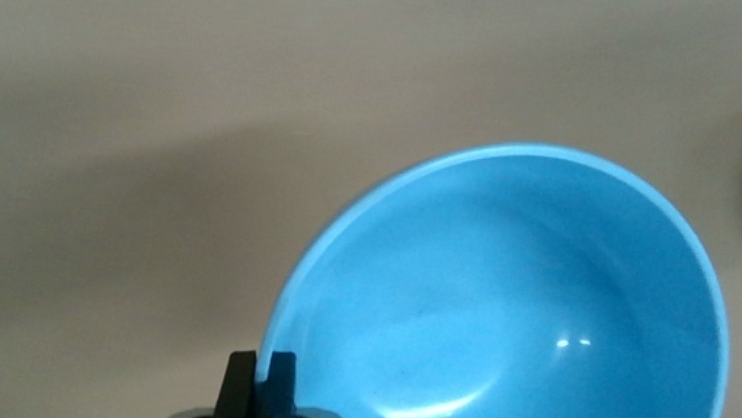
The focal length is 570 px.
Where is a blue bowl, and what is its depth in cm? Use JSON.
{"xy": [512, 303], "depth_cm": 17.7}
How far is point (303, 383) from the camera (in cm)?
16.8
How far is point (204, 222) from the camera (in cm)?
34.8
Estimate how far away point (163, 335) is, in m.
0.368
